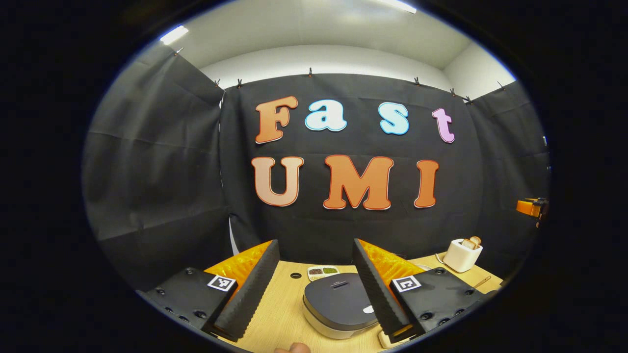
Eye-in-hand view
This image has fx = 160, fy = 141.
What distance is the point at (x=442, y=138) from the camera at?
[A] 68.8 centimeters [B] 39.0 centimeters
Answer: A
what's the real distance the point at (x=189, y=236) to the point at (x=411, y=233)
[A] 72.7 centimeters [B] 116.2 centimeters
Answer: B
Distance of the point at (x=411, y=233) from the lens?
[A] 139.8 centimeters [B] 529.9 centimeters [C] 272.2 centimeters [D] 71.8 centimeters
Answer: D
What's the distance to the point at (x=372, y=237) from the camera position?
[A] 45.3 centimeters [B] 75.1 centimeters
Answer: B
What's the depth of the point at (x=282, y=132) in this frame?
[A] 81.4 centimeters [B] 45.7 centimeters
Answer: A
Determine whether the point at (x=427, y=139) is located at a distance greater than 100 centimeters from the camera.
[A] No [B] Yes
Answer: A
